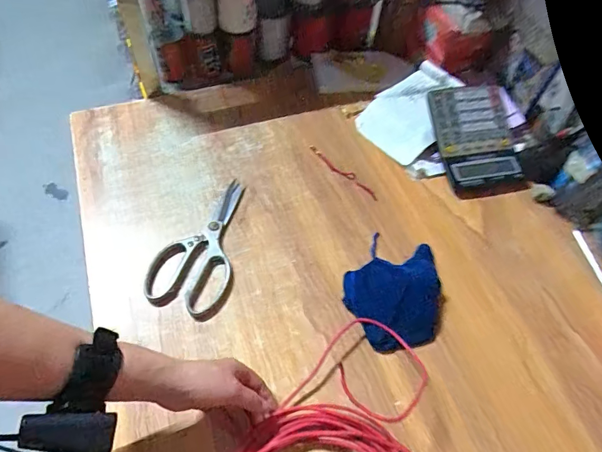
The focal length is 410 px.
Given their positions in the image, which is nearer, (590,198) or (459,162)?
(590,198)

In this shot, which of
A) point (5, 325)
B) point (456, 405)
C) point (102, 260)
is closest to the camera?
point (5, 325)

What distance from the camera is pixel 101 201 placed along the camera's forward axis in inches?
24.39

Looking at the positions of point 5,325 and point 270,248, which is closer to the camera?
point 5,325

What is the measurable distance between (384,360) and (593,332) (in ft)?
0.969

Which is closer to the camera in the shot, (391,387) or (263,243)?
(391,387)

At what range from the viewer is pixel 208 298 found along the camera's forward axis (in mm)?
538

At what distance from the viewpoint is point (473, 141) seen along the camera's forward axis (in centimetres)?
69.5

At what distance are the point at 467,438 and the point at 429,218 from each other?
0.304 metres

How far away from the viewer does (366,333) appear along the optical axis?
523 millimetres

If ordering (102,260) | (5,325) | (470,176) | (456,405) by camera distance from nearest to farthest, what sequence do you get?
(5,325) → (456,405) → (102,260) → (470,176)

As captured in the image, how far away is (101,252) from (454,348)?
49.5cm

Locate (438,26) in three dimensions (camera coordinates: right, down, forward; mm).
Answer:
(246, -357, 732)

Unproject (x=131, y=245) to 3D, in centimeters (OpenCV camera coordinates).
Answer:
(-23.7, 2.8, 56.9)

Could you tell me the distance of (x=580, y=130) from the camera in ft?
2.004

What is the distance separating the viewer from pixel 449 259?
0.605 m

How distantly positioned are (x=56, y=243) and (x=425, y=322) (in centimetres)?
148.6

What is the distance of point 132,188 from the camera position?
641 millimetres

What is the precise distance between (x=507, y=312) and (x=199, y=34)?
2.256ft

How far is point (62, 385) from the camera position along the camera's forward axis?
336mm

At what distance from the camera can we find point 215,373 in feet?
1.329

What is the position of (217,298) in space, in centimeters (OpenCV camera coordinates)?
(-11.0, 9.6, 54.0)

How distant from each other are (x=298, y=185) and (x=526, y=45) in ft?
1.535
